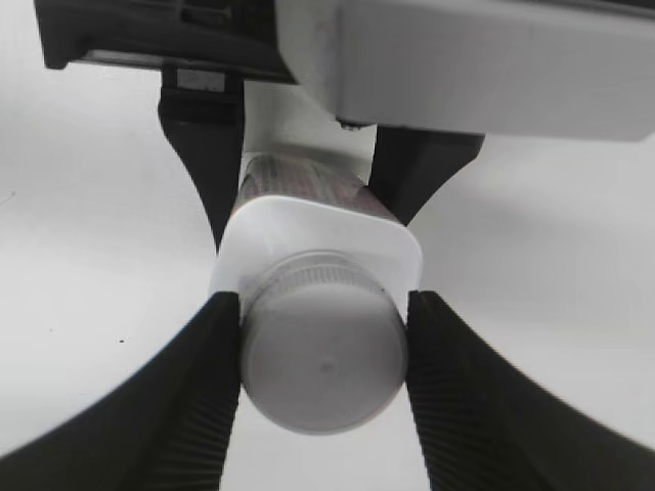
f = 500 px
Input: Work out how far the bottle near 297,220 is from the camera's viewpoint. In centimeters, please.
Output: 12.8 cm
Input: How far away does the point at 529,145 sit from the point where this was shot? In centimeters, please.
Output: 22.6 cm
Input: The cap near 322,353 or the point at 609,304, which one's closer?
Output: the cap near 322,353
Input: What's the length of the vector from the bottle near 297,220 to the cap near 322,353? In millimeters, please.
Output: 36 mm
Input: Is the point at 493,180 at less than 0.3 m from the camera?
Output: yes
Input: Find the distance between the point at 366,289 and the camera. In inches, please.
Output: 4.2 in
